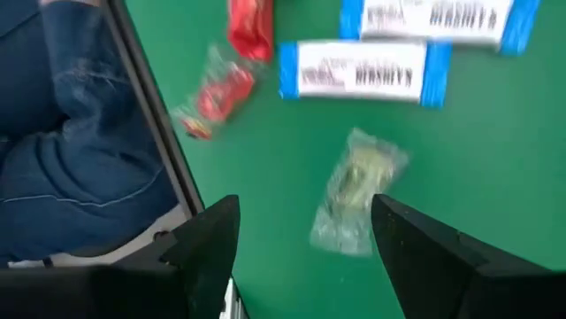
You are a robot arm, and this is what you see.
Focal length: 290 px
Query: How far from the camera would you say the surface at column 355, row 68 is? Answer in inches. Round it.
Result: 6 in.
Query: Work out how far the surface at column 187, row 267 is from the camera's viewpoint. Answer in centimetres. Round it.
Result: 6 cm.
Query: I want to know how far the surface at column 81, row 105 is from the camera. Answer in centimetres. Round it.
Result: 33 cm.
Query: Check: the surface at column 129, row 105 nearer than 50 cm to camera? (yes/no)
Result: Yes.
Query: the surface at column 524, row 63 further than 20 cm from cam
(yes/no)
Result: No.
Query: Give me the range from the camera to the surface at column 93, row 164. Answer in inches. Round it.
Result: 13 in.
